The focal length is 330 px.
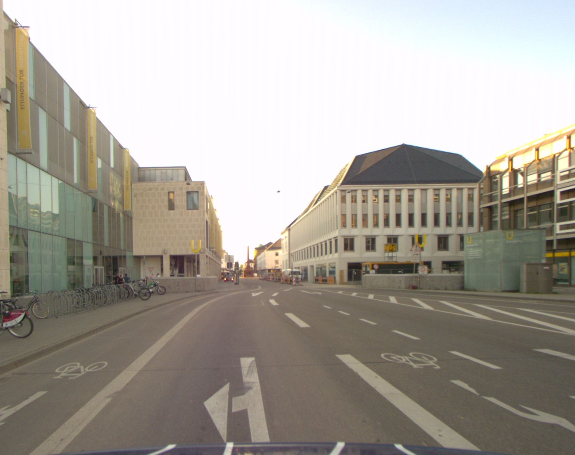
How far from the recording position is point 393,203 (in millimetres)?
48083

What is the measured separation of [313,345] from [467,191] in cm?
4899

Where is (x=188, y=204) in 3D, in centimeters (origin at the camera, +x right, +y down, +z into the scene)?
(-1368, -312, 4380)

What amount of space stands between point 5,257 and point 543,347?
1859cm

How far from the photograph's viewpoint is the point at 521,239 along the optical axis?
24113 millimetres

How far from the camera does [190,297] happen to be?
1979cm

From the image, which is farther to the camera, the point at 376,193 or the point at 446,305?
the point at 376,193

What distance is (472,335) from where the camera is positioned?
25.9ft

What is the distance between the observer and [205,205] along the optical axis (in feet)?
144

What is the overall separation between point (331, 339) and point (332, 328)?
4.59 ft

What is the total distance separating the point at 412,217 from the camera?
51947 mm

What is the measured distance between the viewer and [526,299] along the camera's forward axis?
18.2 metres

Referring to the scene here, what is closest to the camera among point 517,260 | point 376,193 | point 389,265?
point 517,260

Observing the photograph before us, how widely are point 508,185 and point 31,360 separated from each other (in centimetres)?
4459

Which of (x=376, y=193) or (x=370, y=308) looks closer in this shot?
(x=370, y=308)

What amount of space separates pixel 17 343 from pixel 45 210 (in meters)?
19.5

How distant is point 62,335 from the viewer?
742cm

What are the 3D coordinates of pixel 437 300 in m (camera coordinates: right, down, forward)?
(7.26, 3.73, 17.60)

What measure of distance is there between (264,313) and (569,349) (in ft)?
26.8

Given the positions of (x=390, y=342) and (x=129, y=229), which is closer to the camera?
(x=390, y=342)

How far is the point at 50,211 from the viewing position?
2215 centimetres

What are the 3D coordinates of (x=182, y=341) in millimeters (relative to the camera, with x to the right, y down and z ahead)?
(-2573, 2717, 7313)

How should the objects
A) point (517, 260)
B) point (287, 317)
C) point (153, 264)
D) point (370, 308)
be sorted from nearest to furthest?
point (287, 317)
point (370, 308)
point (517, 260)
point (153, 264)
